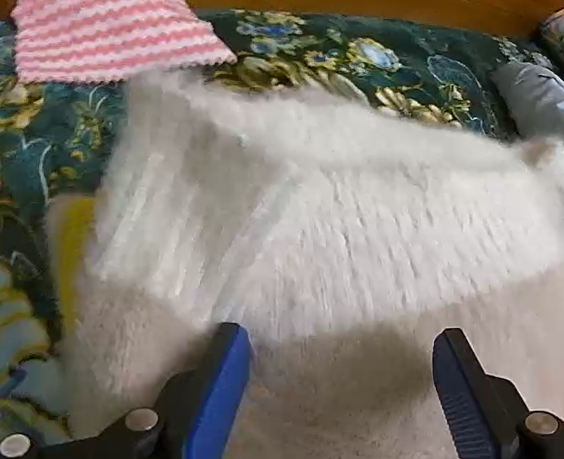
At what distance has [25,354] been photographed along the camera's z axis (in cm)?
24.9

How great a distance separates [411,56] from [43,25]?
0.539 m

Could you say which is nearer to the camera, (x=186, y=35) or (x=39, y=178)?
(x=39, y=178)

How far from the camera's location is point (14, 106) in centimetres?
32.1

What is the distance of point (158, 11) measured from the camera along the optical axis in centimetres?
39.2

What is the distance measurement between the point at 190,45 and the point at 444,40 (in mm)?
532

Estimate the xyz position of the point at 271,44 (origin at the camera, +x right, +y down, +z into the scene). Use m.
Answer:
(-0.016, -0.221, 0.505)

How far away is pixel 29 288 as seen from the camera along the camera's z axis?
0.270m

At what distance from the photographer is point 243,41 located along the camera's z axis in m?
0.487

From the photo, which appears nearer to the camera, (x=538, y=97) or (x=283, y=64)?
(x=283, y=64)

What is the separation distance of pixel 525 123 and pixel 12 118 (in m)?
0.770

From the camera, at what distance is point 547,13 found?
34.05 inches

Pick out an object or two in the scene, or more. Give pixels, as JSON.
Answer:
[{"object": "sweater", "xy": [344, 230]}]

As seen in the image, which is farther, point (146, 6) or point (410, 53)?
point (410, 53)

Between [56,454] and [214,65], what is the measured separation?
435mm

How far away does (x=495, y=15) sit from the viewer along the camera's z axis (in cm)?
78.9

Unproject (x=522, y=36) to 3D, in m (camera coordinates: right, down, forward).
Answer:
(0.590, -0.479, 0.914)

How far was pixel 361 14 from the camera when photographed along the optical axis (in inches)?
24.92
